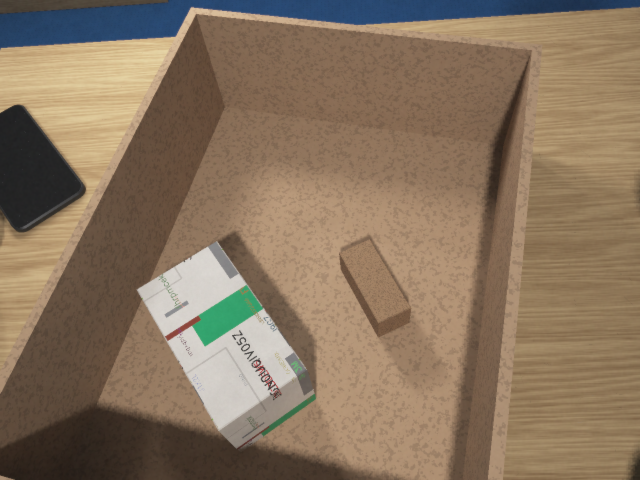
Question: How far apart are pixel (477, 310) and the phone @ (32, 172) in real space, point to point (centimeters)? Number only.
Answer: 44.6

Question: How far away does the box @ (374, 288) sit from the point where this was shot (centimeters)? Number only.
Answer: 46.1

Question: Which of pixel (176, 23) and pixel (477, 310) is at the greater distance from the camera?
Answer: pixel (176, 23)

